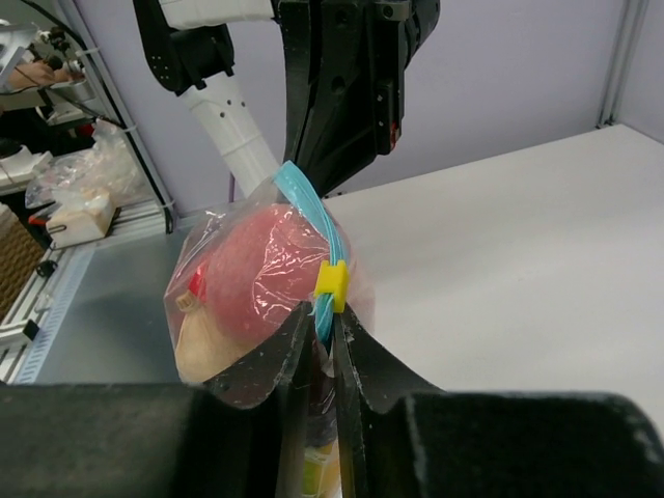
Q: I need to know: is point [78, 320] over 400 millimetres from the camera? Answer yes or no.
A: Yes.
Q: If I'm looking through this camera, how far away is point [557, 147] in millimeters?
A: 848
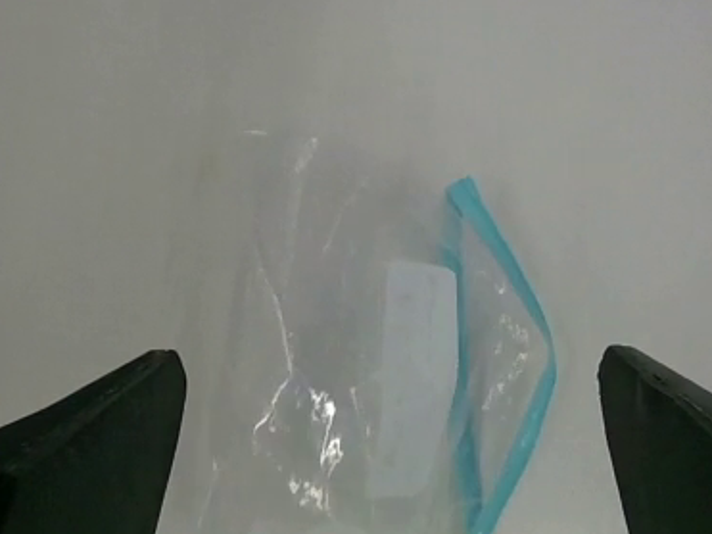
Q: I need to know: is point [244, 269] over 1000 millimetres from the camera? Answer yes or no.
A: No.
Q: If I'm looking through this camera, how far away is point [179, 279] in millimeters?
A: 430
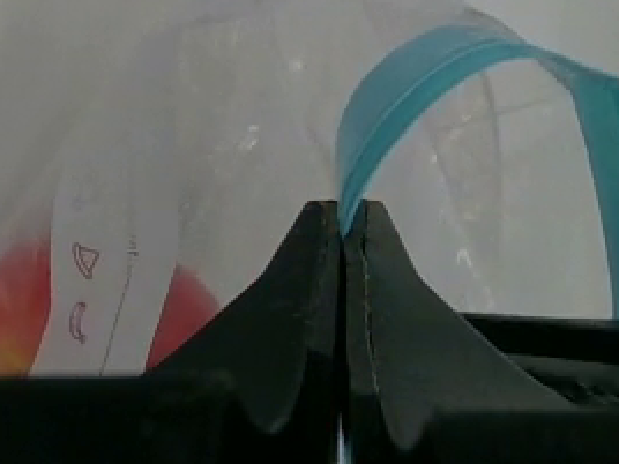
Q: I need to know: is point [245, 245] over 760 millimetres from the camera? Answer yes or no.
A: No.
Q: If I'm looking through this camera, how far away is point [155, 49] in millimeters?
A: 301
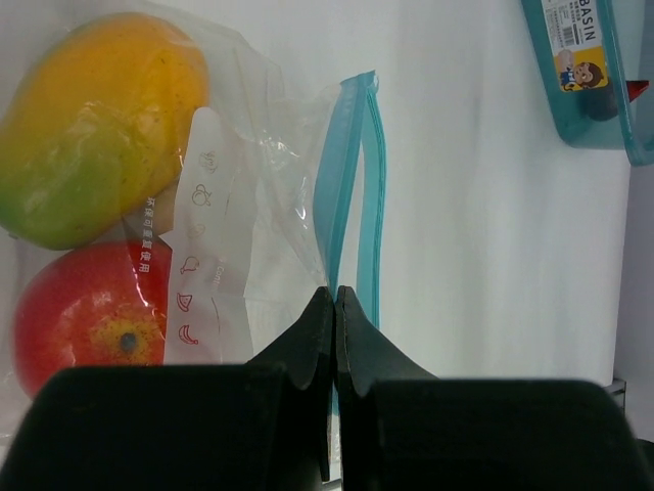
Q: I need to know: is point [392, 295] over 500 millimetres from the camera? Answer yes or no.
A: No.
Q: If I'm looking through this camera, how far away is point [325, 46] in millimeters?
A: 274
